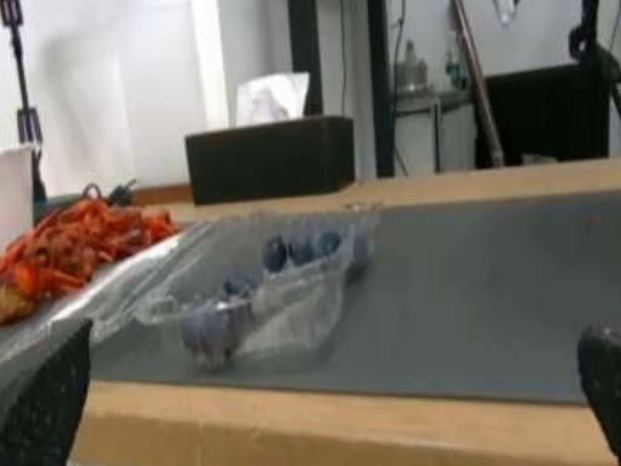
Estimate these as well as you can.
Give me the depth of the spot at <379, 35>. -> 153.3 centimetres.
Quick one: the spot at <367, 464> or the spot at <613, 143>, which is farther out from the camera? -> The spot at <613, 143>.
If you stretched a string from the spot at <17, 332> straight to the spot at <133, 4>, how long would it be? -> 77.6 centimetres.
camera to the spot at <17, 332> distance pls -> 37.6 centimetres.
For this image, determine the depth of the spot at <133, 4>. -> 105.7 centimetres.
